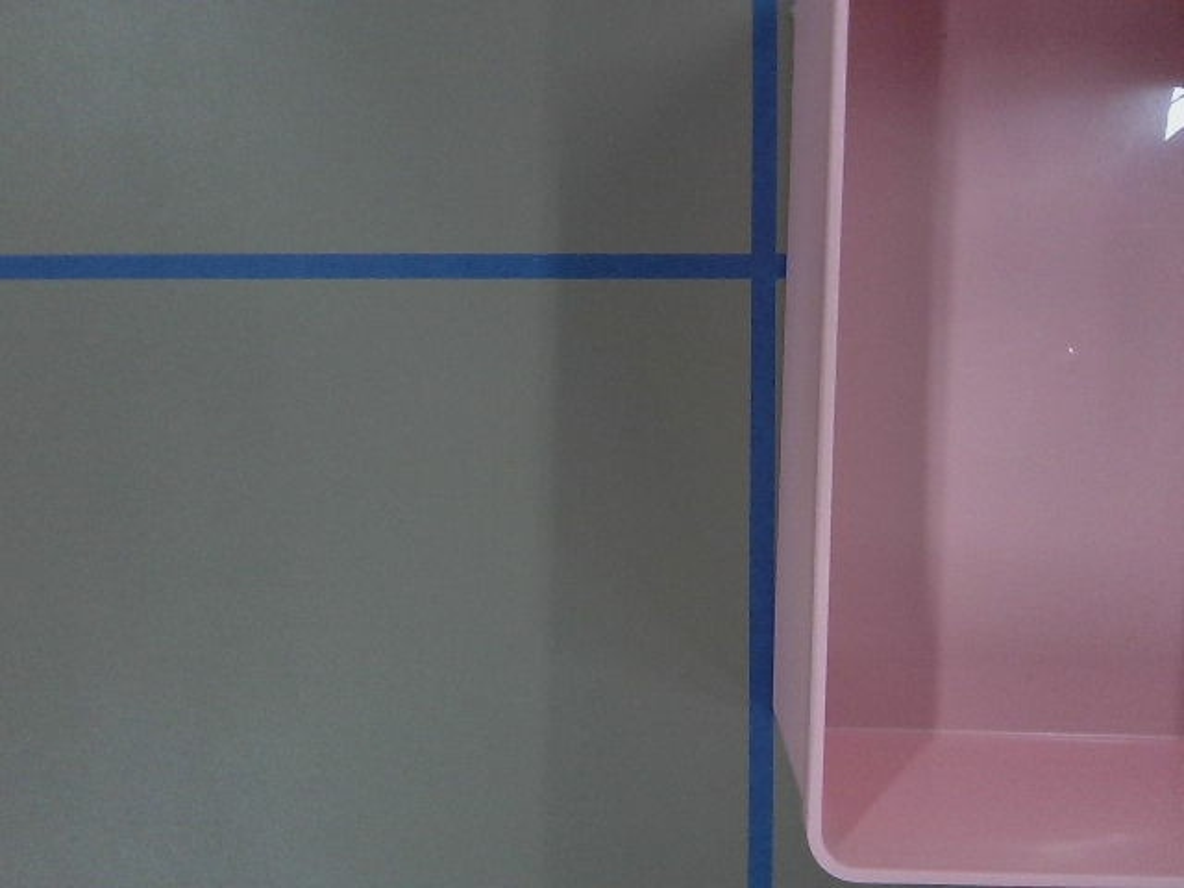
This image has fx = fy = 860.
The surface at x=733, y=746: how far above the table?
~0.0 cm
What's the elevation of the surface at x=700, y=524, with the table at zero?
~0.0 cm
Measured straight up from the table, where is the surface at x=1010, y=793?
~4.6 cm
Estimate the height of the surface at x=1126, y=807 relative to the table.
~5.3 cm
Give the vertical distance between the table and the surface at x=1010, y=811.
~6.0 cm
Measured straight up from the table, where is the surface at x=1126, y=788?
~3.9 cm
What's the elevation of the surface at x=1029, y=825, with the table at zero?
~6.9 cm
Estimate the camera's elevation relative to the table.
~35.0 cm
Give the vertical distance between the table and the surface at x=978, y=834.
~7.6 cm
